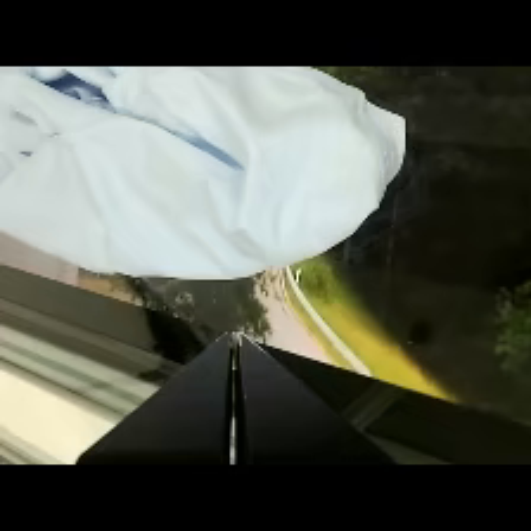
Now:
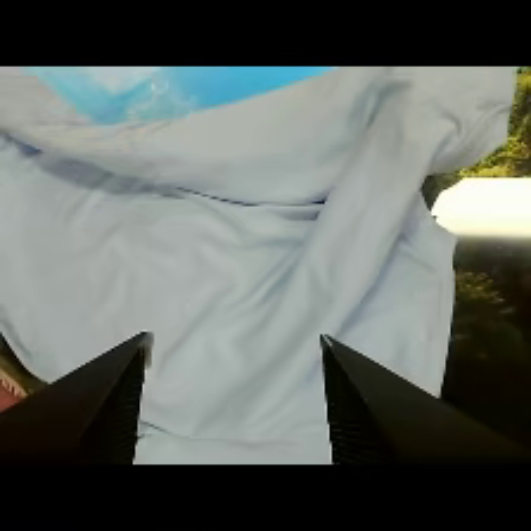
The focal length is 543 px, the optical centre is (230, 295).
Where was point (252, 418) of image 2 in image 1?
[313, 229]
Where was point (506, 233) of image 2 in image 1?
out of view
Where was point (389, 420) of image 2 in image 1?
on the gripper
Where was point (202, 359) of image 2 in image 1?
[249, 158]
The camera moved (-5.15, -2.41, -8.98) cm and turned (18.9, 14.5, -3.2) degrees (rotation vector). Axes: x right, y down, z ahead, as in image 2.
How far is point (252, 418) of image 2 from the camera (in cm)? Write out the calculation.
In image 1: (313, 229)
Lens distortion: small
With the camera's turn undone = (313, 229) rotated by (-18.9, -14.5, 3.2) degrees = (172, 412)
Parallax in x = 172 - 252 = -80 px
Pixels from centre = 172 - 230 = -58 px
Depth = (focal length × move right - pixels from centre × move ahead) / parallax = (543 × (-5.15) - (-58) × (-8.98)) / (-80) = (-2796.45 - 520.84) / (-80) = -3317.29 / (-80) = 41.5 cm
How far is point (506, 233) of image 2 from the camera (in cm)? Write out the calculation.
In image 1: out of view, so can't triangulate
Depth ≈ 39.9 cm
